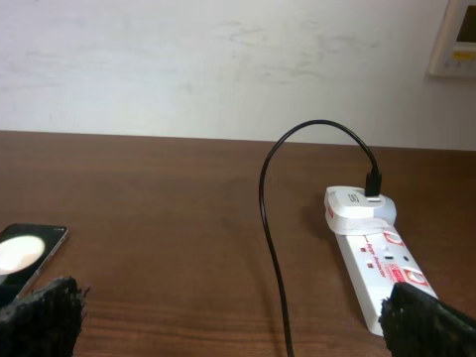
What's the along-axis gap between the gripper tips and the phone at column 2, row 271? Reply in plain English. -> 6.8 in in the pointing direction.
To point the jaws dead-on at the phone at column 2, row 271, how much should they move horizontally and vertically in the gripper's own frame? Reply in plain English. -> You'd move 9.0 in left and 5.5 in down.
